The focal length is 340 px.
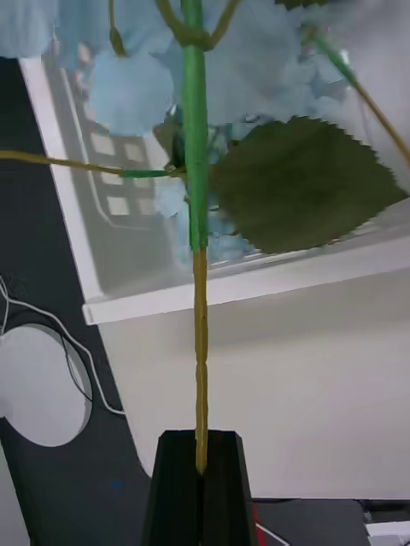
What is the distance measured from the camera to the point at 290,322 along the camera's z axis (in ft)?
1.000

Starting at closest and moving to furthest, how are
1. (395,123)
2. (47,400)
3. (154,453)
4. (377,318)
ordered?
(395,123) < (377,318) < (154,453) < (47,400)

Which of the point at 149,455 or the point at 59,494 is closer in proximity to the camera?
the point at 149,455

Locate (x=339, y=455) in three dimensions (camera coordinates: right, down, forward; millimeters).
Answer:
(125, 168, 305)

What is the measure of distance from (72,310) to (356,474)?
1271 mm

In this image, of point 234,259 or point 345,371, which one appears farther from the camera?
point 345,371

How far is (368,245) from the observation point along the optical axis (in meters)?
0.166

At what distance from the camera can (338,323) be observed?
0.289m

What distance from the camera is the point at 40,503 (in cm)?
166.3

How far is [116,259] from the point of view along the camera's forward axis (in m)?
0.254

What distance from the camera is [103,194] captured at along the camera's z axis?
10.03 inches

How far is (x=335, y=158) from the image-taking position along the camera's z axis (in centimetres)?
19.4

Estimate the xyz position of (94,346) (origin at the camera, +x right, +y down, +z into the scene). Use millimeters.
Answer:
(-443, 301, 1364)

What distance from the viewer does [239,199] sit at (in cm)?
21.6

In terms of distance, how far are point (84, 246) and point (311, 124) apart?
0.167 meters

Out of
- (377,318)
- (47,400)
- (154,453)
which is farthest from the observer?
(47,400)

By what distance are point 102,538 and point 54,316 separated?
1.074 m

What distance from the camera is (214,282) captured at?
19.4 cm

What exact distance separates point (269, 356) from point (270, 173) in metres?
0.180

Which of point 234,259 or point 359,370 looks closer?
point 234,259

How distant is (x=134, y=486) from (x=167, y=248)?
1470 millimetres

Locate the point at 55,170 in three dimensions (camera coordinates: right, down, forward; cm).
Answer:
(-10.4, -7.3, 23.5)

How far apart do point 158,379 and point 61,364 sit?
3.874 feet
